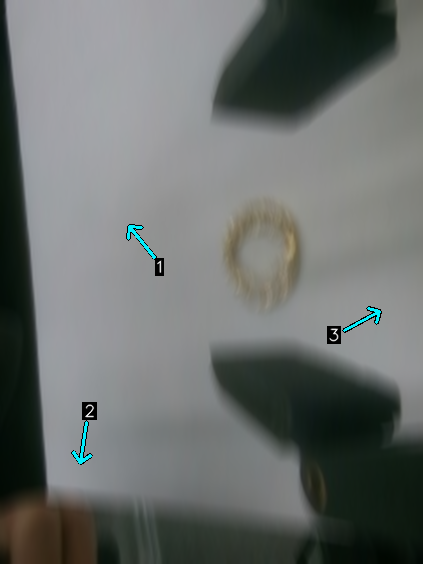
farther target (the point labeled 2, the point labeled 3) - the point labeled 2
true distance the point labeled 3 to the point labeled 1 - 17.5cm
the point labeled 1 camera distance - 27.1cm
